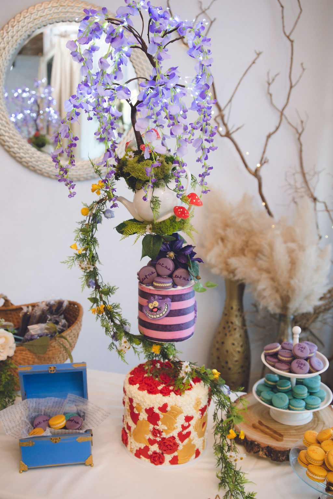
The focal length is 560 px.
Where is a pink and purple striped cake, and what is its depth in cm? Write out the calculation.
Location: (166, 313)
Endpoints: (139, 309), (196, 317)
Apparent size = sqrt((196 - 139)^2 + (317 - 309)^2) = 58 px
True size: about 13.4 cm
Depth = focal length * true size / apparent size = 560 * 13.4 / 58 = 129.4 cm
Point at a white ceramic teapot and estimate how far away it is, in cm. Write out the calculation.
Location: (164, 198)
Endpoints: (129, 212), (189, 185)
Apparent size = sqrt((189 - 129)^2 + (212 - 185)^2) = 66 px
True size: about 14.7 cm
Depth = focal length * true size / apparent size = 560 * 14.7 / 66 = 124.7 cm
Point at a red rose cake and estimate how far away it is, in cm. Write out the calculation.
Location: (164, 418)
Endpoints: (130, 371), (193, 459)
Apparent size = sqrt((193 - 130)^2 + (459 - 371)^2) = 108 px
True size: about 25.0 cm
Depth = focal length * true size / apparent size = 560 * 25.0 / 108 = 129.6 cm
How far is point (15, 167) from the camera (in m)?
1.850
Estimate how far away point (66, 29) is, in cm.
179.7
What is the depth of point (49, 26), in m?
1.788
